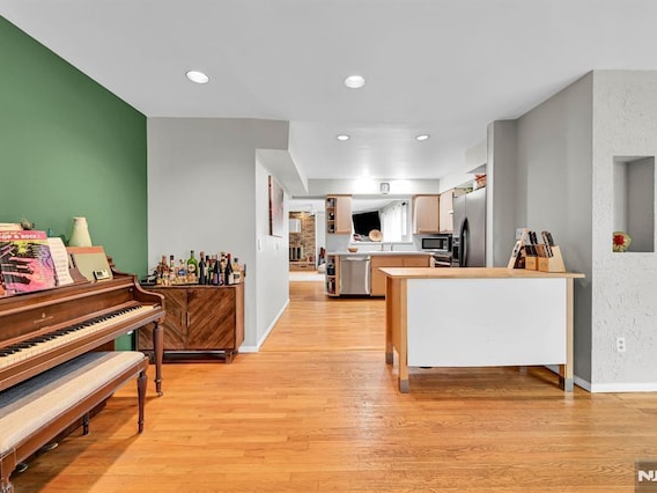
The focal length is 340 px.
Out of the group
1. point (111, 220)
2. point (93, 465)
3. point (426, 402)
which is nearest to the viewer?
point (93, 465)

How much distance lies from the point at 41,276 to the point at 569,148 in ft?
11.6

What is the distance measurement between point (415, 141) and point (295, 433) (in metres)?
3.41

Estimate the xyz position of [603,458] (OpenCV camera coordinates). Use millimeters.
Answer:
(1408, 1086, 1701)

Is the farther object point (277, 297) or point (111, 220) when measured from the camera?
point (277, 297)

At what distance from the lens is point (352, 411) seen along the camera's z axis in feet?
7.28

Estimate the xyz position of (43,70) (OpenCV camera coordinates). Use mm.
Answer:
(-1796, -1113, 2199)

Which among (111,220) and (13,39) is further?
(111,220)

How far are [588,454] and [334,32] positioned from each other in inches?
106

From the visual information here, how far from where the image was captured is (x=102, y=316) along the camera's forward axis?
204 cm

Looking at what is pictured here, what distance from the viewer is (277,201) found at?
470 centimetres

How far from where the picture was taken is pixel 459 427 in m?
2.01

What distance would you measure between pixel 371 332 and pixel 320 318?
3.27 feet

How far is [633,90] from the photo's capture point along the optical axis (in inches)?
93.7

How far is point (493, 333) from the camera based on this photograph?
8.11 feet

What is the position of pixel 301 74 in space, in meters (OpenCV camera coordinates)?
(-0.19, -1.25, 2.48)

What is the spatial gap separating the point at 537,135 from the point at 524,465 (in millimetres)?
2657

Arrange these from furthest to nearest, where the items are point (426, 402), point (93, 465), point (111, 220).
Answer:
point (111, 220) > point (426, 402) > point (93, 465)

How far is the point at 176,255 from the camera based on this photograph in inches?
133

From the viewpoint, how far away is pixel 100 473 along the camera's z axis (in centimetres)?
169

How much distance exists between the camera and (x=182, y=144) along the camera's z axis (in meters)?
3.35

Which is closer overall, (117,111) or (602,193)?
(602,193)

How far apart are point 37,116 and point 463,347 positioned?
3220mm
